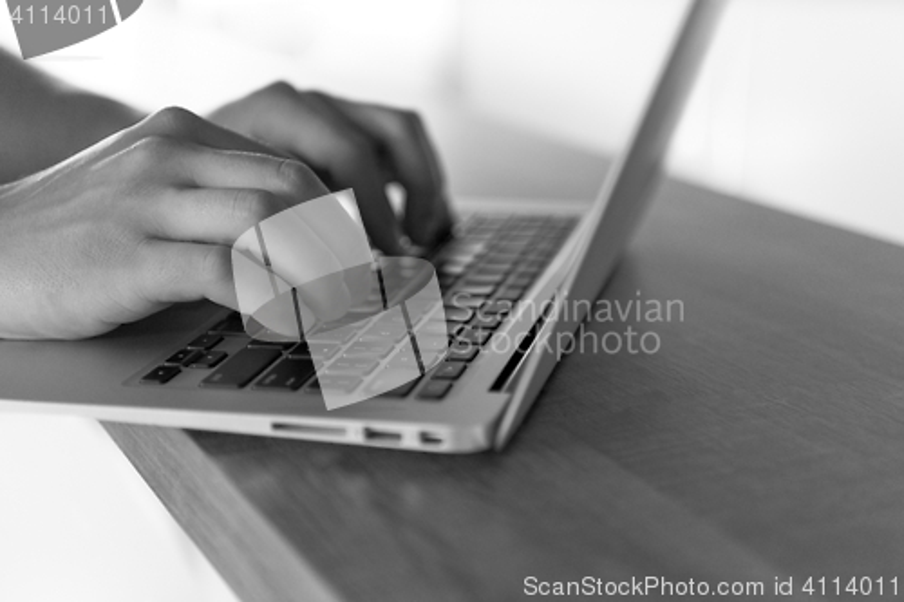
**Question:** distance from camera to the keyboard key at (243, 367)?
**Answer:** 48.6 cm

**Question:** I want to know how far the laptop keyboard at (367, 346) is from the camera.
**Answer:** 50.9 cm

